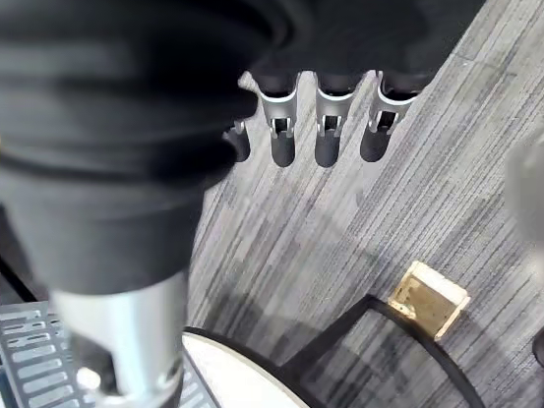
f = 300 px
farther from lens, point (345, 178) or point (464, 233): Point (345, 178).
depth reading for point (226, 259): 88 cm.
point (514, 247) → point (364, 63) length: 57 cm.
point (464, 233) to point (134, 384) dist: 60 cm.
distant one of point (514, 247), point (134, 384): Point (514, 247).
